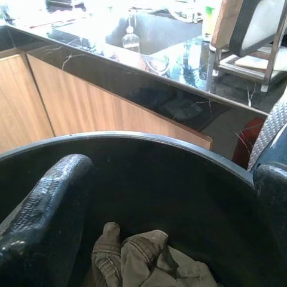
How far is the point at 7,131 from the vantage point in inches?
51.24

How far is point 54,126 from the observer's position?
4.515ft

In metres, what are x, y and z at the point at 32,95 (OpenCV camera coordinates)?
(-0.591, -0.255, 1.304)

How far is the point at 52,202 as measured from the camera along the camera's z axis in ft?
0.21

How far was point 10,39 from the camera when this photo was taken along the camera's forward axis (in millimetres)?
1125

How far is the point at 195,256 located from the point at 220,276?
31 millimetres

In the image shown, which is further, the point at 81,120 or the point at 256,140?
the point at 81,120

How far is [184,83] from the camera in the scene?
0.50 m

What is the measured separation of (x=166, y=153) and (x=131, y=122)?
1.734 ft

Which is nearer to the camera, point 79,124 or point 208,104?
point 208,104

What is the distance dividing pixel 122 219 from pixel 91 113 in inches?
27.00

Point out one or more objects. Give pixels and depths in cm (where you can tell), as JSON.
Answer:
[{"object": "dark marble desk", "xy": [157, 77], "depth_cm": 54.6}, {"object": "clear bottle", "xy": [131, 40]}]

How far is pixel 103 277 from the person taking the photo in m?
0.27

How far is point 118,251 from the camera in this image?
10.93 inches

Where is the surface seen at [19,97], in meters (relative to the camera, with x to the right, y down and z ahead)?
(-0.637, -0.235, 1.265)

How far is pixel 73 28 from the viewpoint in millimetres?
1047

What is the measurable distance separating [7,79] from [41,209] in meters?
1.32

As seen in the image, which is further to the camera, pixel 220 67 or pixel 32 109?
pixel 32 109
